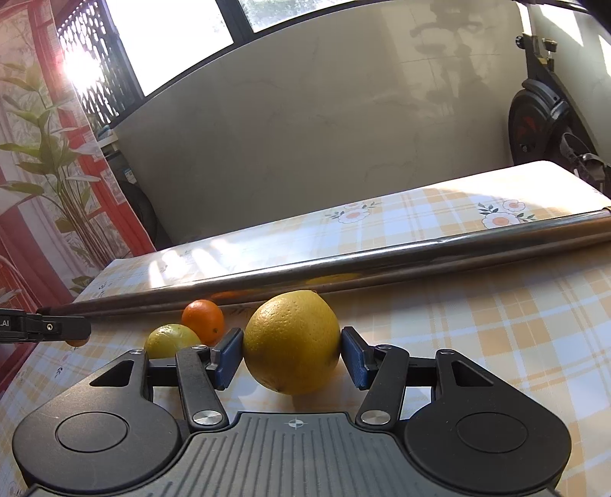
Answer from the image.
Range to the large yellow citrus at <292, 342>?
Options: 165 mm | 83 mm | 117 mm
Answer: 117 mm
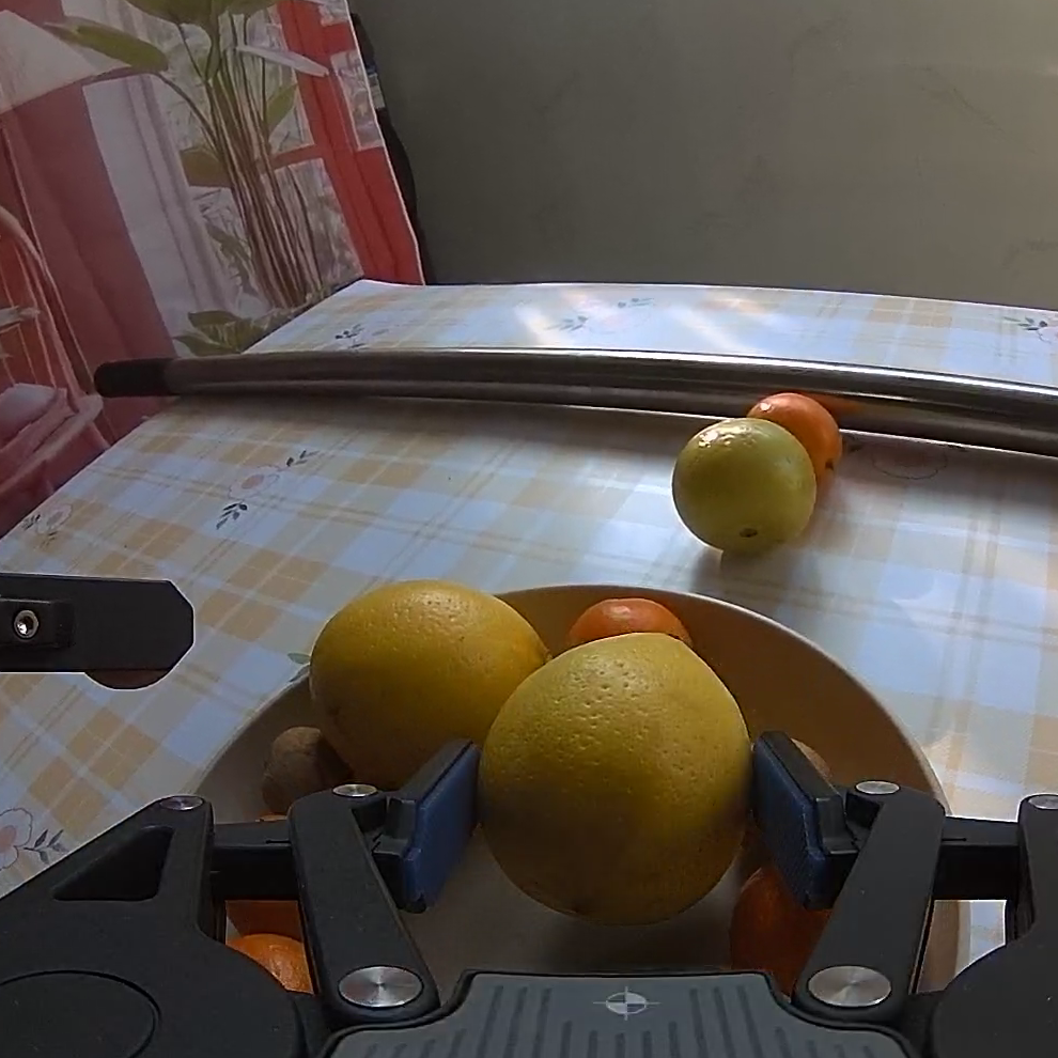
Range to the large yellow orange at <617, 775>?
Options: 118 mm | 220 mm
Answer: 118 mm
